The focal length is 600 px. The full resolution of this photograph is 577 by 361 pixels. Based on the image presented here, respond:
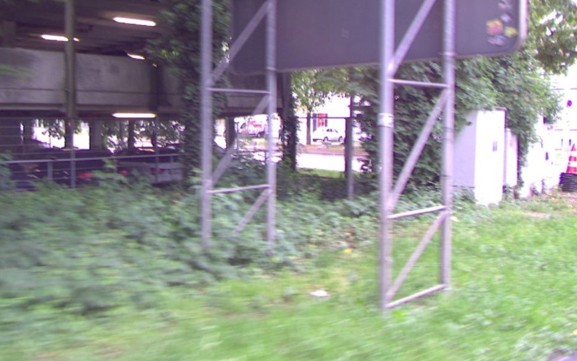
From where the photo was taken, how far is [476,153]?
1198cm

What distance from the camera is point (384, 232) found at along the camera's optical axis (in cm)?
829

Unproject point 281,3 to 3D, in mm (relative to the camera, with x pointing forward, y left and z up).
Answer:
(6702, 86, 1888)

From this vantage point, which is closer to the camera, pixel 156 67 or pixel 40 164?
pixel 40 164

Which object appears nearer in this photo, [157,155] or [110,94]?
[110,94]

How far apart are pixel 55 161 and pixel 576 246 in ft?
34.8

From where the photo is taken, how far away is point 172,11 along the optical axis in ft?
37.0

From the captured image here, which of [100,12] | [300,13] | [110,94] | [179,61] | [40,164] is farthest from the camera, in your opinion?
[100,12]

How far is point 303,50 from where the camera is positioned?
6541mm

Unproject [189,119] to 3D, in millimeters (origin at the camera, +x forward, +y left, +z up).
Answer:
(12003, 1987, 1190)

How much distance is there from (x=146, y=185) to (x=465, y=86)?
741 cm

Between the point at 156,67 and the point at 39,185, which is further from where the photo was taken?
the point at 156,67

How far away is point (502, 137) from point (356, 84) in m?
3.34

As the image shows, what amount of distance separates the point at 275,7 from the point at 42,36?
19.3 m

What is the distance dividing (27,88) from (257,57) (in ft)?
26.4

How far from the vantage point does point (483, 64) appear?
11.4 meters

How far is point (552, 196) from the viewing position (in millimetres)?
13849

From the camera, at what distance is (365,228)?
8373 mm

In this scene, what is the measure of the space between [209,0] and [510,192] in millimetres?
8537

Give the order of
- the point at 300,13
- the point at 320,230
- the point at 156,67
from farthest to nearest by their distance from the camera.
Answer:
the point at 156,67 → the point at 320,230 → the point at 300,13

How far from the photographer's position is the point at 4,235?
7.18 meters

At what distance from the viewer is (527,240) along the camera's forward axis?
7.91 meters

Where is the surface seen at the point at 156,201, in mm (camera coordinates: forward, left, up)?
(9904, 2196, -347)
